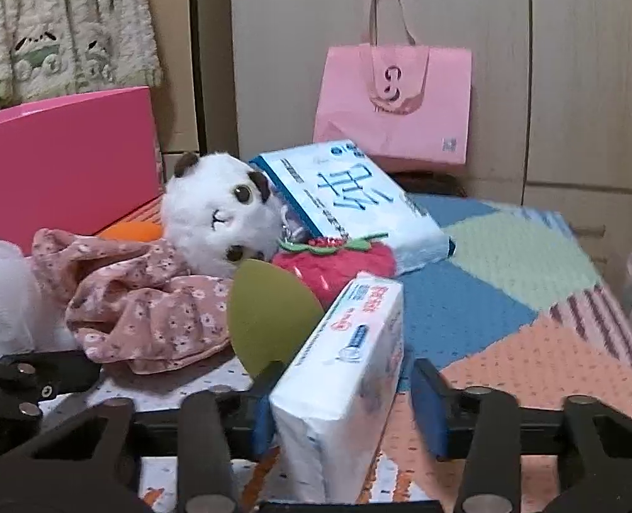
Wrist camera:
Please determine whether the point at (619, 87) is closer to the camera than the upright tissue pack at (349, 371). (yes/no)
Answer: No
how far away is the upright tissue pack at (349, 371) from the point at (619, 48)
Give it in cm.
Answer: Approximately 110.9 centimetres
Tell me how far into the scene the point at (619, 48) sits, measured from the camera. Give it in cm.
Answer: Approximately 83.0 centimetres
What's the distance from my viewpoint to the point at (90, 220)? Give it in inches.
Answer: Approximately 14.0 inches
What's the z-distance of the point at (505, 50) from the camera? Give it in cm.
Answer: Approximately 91.0 centimetres
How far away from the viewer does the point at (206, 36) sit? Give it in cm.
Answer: Approximately 121.1 centimetres
